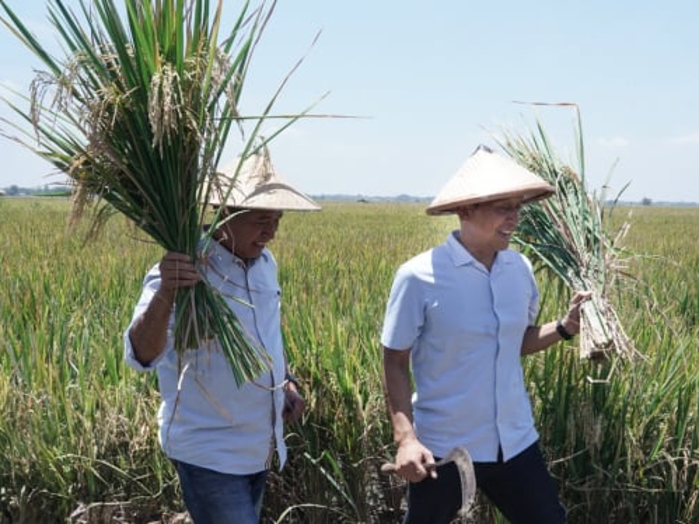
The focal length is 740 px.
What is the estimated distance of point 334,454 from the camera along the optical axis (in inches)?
103

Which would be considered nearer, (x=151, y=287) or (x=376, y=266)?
(x=151, y=287)

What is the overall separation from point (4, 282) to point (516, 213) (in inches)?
166

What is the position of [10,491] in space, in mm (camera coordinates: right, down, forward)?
(-1169, 791, 2615)

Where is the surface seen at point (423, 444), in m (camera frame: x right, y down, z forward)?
(0.20, 0.48, 1.94)

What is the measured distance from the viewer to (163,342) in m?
1.75

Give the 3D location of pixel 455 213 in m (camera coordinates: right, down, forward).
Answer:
(0.29, -0.13, 2.00)

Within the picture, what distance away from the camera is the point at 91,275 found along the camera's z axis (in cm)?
528

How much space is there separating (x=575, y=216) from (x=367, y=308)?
1.43m

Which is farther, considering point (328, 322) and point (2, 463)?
point (328, 322)

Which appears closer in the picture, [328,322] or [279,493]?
[279,493]

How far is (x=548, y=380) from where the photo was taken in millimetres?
2479

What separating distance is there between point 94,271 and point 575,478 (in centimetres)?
419

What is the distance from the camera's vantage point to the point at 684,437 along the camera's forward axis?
2304 millimetres

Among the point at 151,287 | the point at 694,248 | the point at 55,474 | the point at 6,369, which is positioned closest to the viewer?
the point at 151,287

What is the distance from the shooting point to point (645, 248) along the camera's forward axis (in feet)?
29.4

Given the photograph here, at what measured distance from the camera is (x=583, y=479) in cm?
236

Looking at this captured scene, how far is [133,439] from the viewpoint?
261cm

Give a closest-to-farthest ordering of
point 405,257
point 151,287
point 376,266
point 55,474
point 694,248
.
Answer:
point 151,287, point 55,474, point 376,266, point 405,257, point 694,248

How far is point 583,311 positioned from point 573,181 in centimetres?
62

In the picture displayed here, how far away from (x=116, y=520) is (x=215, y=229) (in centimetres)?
139

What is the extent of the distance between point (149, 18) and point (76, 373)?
1890mm

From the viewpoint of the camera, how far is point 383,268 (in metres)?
5.81
